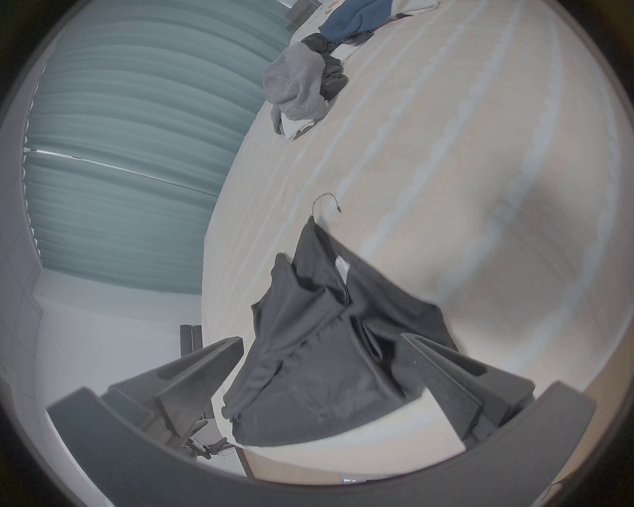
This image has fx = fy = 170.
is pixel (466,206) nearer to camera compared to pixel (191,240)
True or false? true
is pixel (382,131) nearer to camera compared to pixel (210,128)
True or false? true
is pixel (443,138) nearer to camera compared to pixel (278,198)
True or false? true
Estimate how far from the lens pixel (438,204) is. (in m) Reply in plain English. The depth of pixel (438,204) is 0.121 metres.
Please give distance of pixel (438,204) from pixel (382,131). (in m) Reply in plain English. The actual distance between pixel (438,204) and pixel (382,131) is close to 0.119 metres.
